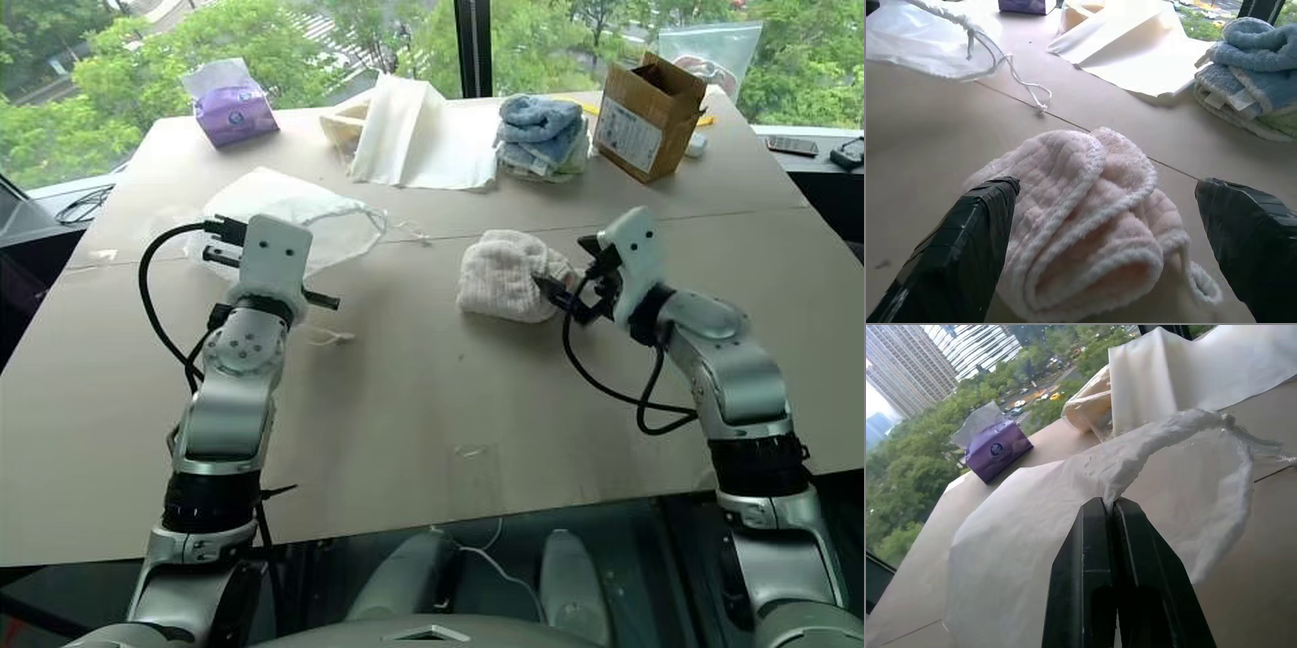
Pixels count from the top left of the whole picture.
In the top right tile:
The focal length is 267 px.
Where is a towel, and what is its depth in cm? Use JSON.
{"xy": [1088, 222], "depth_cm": 14.4}
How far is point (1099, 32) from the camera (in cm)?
44.2
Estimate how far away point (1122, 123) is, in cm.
30.3
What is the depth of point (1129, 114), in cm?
32.0
